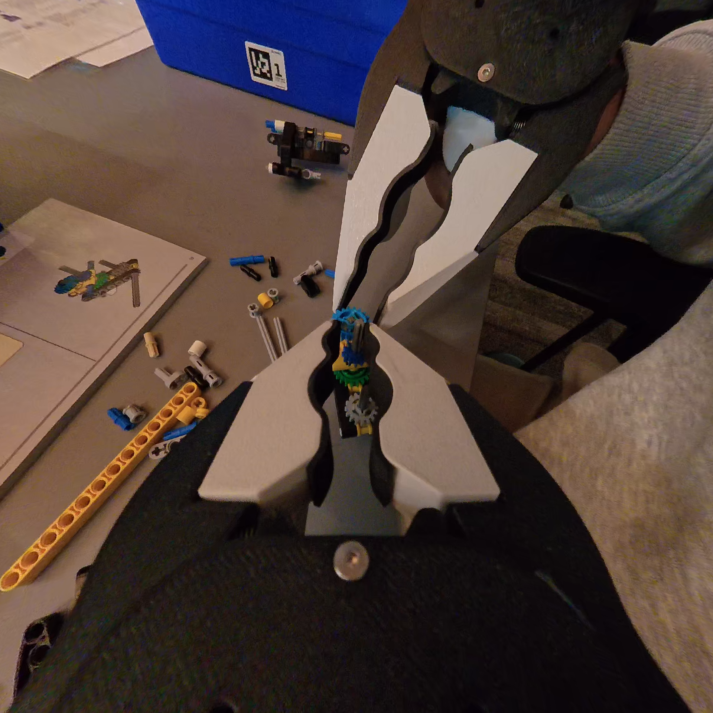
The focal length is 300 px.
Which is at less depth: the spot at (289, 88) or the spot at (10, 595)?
the spot at (10, 595)
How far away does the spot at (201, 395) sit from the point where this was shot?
17.0 cm
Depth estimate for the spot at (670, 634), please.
9.3 cm
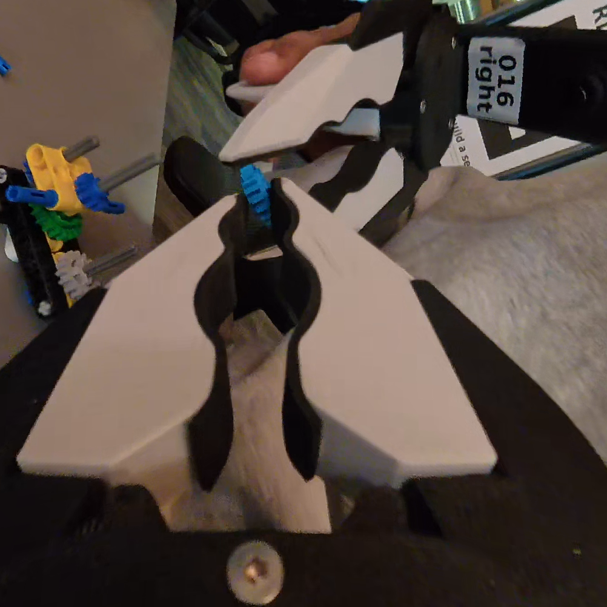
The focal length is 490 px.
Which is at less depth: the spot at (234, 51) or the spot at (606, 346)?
the spot at (606, 346)
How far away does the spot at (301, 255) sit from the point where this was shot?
10.4 cm
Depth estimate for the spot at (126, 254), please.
16.4 cm
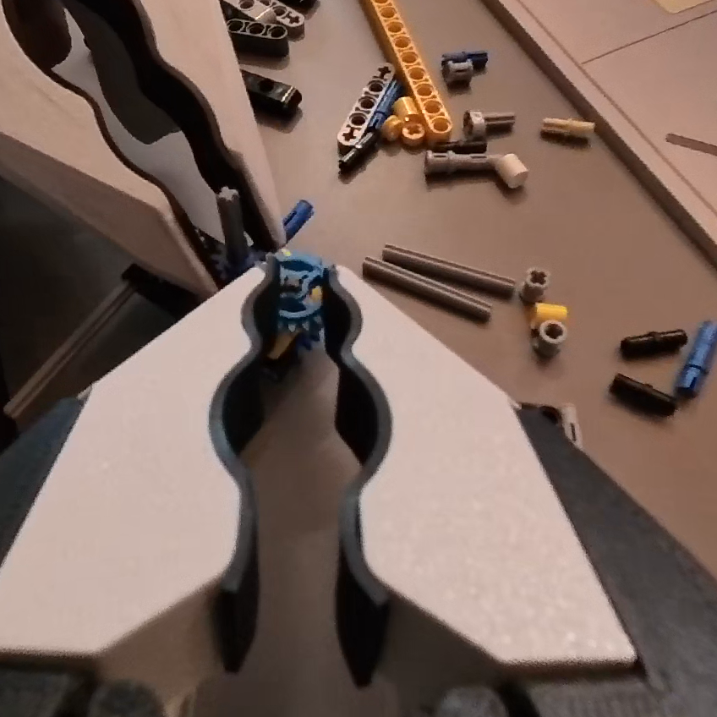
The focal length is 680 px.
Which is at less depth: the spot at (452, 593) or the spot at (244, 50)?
the spot at (452, 593)
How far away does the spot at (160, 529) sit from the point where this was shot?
7.5 cm
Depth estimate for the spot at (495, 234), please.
21.1 cm
